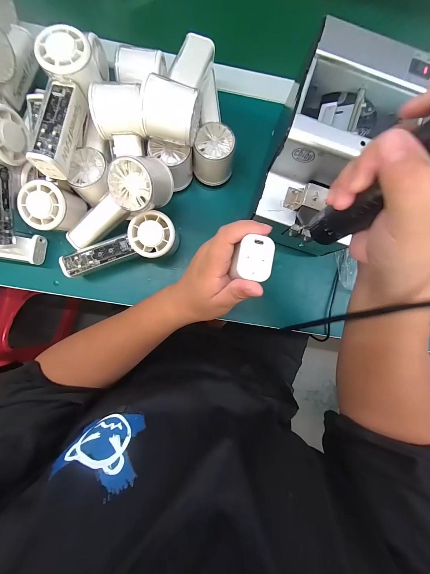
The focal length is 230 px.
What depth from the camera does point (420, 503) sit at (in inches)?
7.46

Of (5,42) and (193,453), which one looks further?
(5,42)

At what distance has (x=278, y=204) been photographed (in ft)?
0.935

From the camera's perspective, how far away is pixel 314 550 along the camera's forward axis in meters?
0.159

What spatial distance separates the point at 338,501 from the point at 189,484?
13.1 centimetres

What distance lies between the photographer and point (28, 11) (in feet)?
1.246

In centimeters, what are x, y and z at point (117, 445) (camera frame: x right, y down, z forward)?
(-7.9, 12.9, 19.2)

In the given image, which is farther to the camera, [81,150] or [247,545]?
[81,150]

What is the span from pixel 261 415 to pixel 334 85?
1.216ft

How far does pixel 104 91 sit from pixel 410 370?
43.2 centimetres

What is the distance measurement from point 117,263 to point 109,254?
2.0cm

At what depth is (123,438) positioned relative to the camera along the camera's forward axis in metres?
0.197

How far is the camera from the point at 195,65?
28.3cm

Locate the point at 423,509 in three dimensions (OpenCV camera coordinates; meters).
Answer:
(0.165, 0.176, 0.186)

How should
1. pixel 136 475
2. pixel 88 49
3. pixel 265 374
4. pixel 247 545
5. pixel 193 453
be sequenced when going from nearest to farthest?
pixel 247 545, pixel 136 475, pixel 193 453, pixel 88 49, pixel 265 374

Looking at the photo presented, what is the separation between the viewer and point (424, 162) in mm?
122

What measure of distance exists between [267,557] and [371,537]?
0.283 ft

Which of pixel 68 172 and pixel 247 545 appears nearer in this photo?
pixel 247 545

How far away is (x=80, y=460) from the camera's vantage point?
0.173 meters

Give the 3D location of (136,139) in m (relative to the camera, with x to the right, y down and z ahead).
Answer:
(-0.097, -0.182, 0.290)

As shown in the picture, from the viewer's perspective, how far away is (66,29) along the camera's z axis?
0.253 m

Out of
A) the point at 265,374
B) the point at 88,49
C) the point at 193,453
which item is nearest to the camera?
the point at 193,453

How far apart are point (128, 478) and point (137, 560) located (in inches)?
1.76
